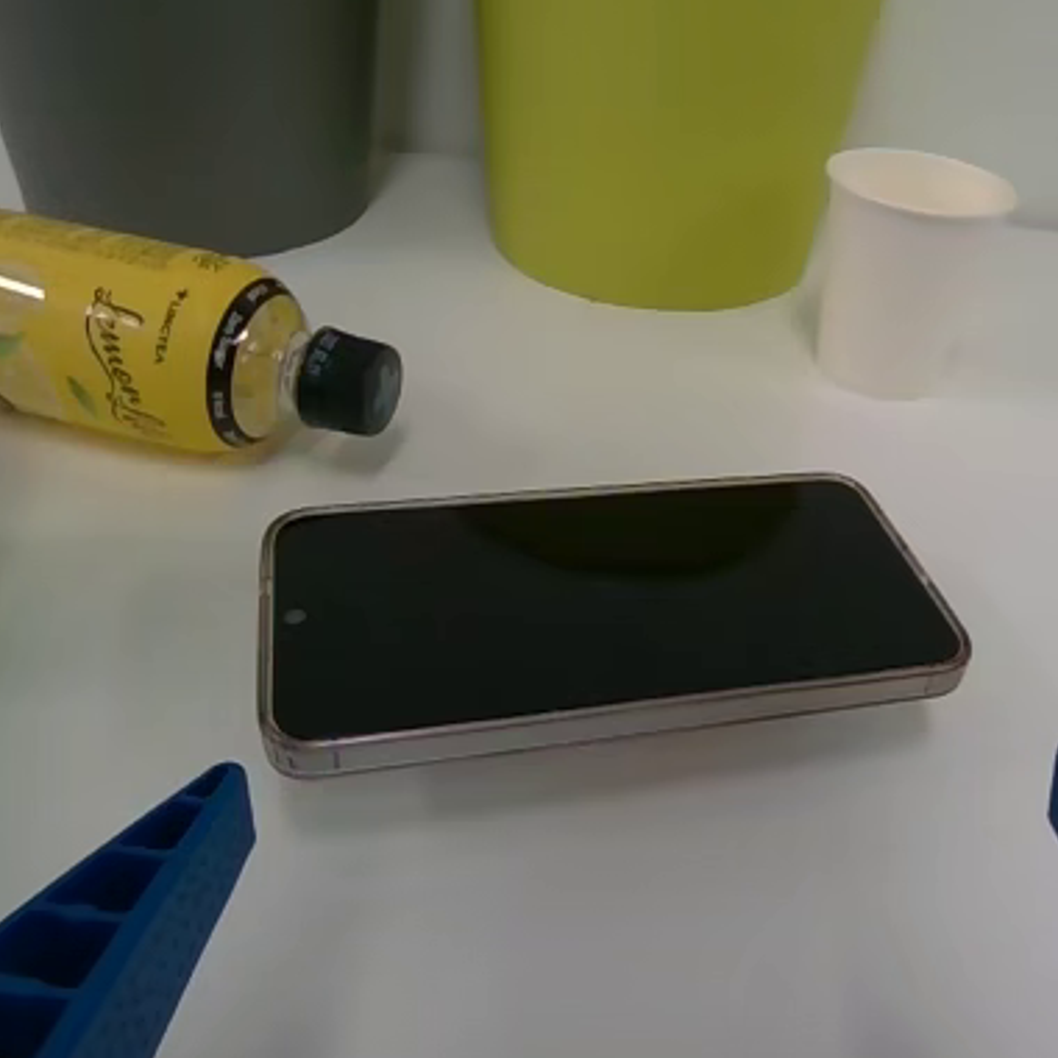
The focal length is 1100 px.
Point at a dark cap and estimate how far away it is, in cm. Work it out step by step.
Location: (338, 382)
Opposite edges: (299, 373), (400, 393)
Size in pixels = √((400 − 299)² + (393 − 373)²) = 103 px
True size ≈ 3.3 cm
Depth = focal length × true size ÷ size in pixels = 1100 × 3.3 ÷ 103 = 35.2 cm
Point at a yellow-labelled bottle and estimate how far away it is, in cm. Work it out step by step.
Location: (135, 338)
Opposite edges: (164, 442), (205, 251)
Size in pixels = √((205 − 164)² + (442 − 251)²) = 195 px
True size ≈ 6.0 cm
Depth = focal length × true size ÷ size in pixels = 1100 × 6.0 ÷ 195 = 33.8 cm
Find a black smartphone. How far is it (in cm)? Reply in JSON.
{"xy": [371, 636], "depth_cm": 24.2}
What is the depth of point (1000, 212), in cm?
39.2
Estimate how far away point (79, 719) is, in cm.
26.4
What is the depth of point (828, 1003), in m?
0.22
